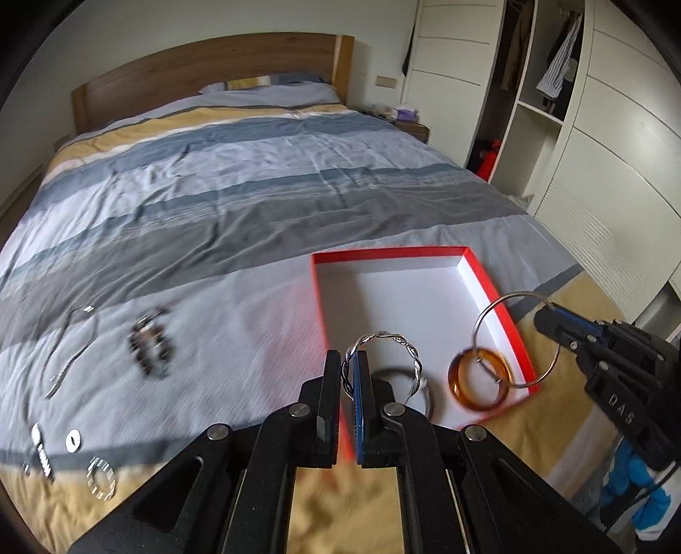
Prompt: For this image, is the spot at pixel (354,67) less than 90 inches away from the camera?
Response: Yes

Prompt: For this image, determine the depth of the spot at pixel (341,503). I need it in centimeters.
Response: 15.8 centimeters

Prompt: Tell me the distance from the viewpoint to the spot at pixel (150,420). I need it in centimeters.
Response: 17.0 centimeters

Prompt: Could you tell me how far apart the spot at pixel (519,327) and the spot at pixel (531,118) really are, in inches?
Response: 60.0 inches

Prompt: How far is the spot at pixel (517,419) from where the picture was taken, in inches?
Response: 8.3 inches

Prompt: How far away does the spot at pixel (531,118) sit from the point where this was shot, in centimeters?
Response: 98.7 centimeters

